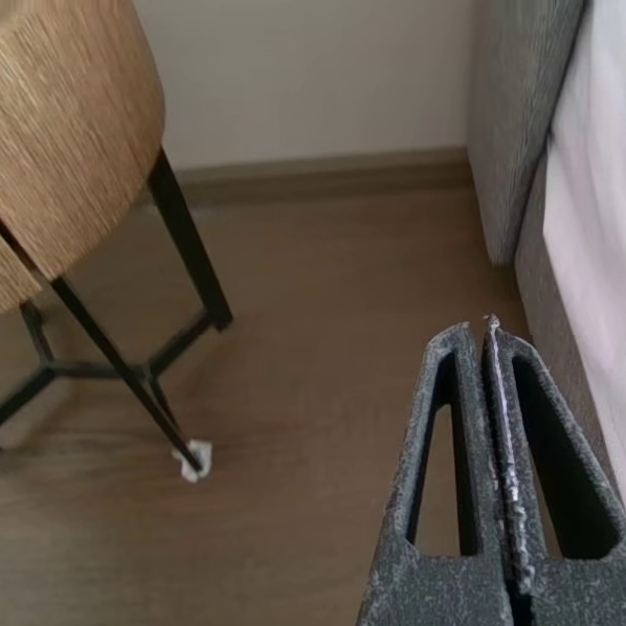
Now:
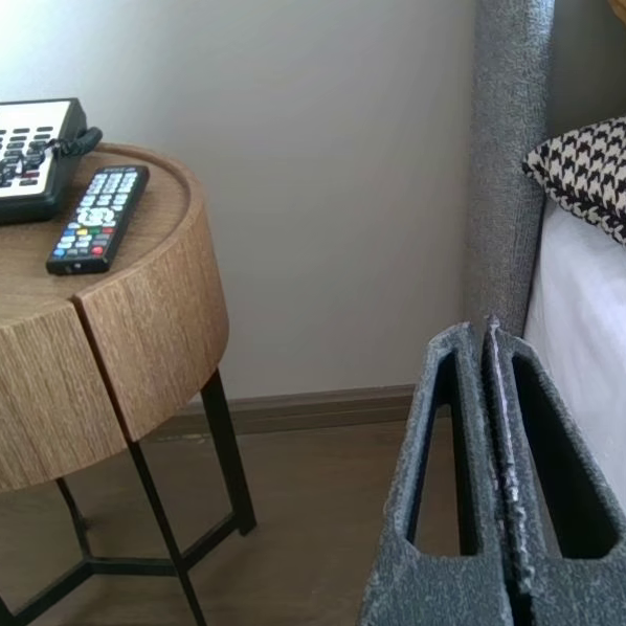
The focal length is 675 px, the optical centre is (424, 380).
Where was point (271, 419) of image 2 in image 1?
[242, 191]
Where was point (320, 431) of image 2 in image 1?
[301, 206]
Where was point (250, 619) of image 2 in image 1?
[234, 425]
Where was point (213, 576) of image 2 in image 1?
[189, 377]
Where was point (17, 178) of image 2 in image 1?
out of view
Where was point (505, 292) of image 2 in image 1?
[536, 55]
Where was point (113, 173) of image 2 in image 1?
out of view
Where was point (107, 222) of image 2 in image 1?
out of view
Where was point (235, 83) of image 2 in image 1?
out of view
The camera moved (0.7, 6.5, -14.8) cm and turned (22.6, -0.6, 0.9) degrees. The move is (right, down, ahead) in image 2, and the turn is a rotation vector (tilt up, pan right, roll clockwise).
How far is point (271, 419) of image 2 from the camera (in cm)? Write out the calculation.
Same point in image 1: (242, 191)
Lens distortion: small
Without the rotation = (242, 191) rotated by (-22.6, 0.6, -0.9) degrees = (254, 465)
Shift in y = 465 - 419 = 46 px
Pixels from centre = 465 - 380 = 85 px
Depth = (focal length · move down - pixels from centre · move ahead) / shift = (675 · 6.5 - 85 · (-14.8)) / 46 = (4387.5 - (-1258)) / 46 = 5645.5 / 46 = 122.7 cm
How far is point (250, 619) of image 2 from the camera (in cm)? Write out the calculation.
Same point in image 1: (234, 425)
Lens distortion: small
Without the rotation = (234, 425) rotated by (-22.6, 0.6, -0.9) degrees = (223, 718)
Shift in y = 718 - 619 = 99 px
Pixels from centre = 718 - 380 = 338 px
Depth = (focal length · move down - pixels from centre · move ahead) / shift = (675 · 6.5 - 338 · (-14.8)) / 99 = (4387.5 - (-5002.4)) / 99 = 9389.9 / 99 = 94.8 cm
